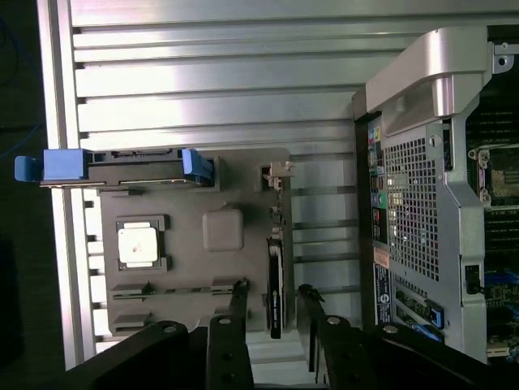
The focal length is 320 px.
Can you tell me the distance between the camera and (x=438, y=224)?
23.6cm

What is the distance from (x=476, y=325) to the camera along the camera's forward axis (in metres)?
0.21

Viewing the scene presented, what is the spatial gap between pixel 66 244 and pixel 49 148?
114 millimetres

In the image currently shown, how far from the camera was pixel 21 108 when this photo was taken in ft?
3.95

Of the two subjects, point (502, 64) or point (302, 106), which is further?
point (302, 106)

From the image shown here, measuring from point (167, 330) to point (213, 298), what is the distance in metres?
0.28

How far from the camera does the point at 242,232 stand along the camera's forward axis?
0.23 meters

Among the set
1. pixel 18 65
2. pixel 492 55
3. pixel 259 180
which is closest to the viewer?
pixel 492 55

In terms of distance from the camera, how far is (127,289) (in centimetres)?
34.7

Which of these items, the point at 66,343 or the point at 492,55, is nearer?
the point at 492,55

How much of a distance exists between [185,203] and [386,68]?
24.6cm

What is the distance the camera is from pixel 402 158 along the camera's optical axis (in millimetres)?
286

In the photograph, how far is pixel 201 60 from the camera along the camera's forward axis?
370mm

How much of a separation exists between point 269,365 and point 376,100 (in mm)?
320

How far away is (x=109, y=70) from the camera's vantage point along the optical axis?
14.52 inches

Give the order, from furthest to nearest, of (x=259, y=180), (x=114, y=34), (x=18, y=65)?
(x=18, y=65) → (x=114, y=34) → (x=259, y=180)

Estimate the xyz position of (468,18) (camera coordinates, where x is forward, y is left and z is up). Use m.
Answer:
(0.373, -0.247, 0.213)

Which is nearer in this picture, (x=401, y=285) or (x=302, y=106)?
(x=401, y=285)

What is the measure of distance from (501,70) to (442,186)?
0.279 feet

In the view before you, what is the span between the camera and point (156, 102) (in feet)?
1.22

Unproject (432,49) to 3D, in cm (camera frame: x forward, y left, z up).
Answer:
(21.3, -11.7, 10.0)

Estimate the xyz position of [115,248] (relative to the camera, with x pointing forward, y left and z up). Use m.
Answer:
(0.363, 0.164, -0.056)

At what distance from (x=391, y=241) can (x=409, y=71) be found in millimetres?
160
